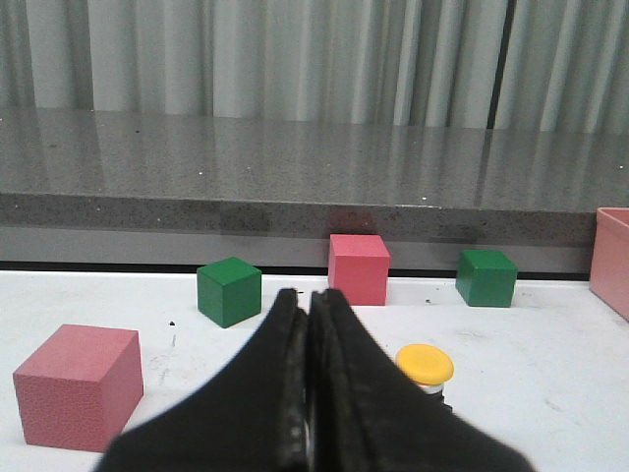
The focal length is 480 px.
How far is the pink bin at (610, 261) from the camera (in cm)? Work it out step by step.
Actual span ≈ 11.2 cm
Opposite edges: (609, 207), (609, 305)
Span in pixels = 305 - 207 = 98 px
Distance from the camera = focal length × actual span / span in pixels = 480 × 11.2 / 98 = 54.9 cm
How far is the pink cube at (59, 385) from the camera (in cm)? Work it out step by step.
Actual span ≈ 9.1 cm
Opposite edges: (14, 381), (142, 393)
Span in pixels = √((142 - 14)² + (393 - 381)²) = 129 px
Distance from the camera = focal length × actual span / span in pixels = 480 × 9.1 / 129 = 33.9 cm
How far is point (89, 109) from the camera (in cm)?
110.8
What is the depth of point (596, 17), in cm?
111.6
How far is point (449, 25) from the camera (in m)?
1.08
